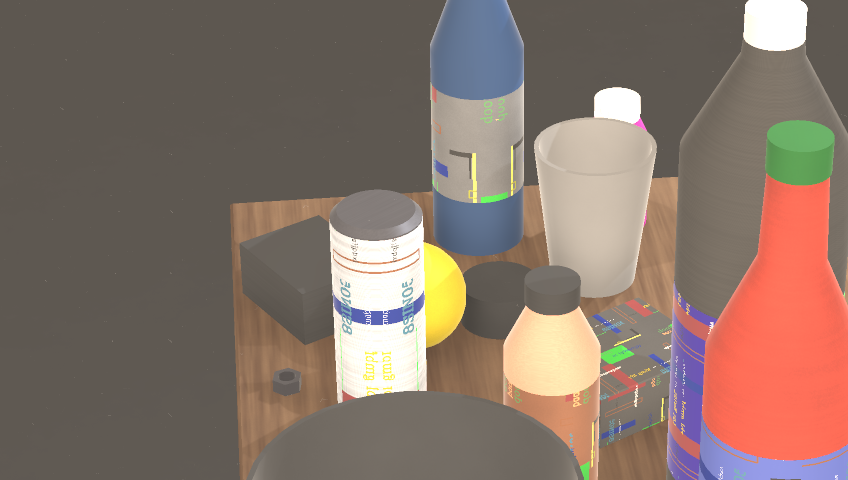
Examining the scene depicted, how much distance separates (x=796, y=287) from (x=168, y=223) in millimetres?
2229

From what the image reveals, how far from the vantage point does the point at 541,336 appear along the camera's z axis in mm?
1270

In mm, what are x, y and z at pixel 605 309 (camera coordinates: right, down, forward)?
(114, 44, 1506)

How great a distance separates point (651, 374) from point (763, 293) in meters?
0.293

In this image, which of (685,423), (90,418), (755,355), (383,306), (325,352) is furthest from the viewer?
(90,418)

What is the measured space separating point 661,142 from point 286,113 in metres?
0.554

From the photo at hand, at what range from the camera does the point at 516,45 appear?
1506 millimetres

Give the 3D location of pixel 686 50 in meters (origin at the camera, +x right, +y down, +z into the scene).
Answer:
(0.404, -0.292, 3.678)

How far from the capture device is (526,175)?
335.0 cm

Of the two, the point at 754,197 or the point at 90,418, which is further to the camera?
the point at 90,418

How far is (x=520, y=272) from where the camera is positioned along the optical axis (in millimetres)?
1495

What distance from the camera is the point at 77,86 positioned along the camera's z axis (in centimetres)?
361.3

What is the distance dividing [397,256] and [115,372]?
1.652m

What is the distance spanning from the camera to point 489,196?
5.061 ft

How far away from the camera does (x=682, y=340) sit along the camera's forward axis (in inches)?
48.72

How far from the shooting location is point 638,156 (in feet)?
4.971

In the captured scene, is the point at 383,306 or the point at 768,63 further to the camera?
the point at 383,306

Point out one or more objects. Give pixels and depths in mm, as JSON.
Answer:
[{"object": "cap", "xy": [493, 298], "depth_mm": 1469}, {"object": "bottle", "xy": [556, 363], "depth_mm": 1270}]
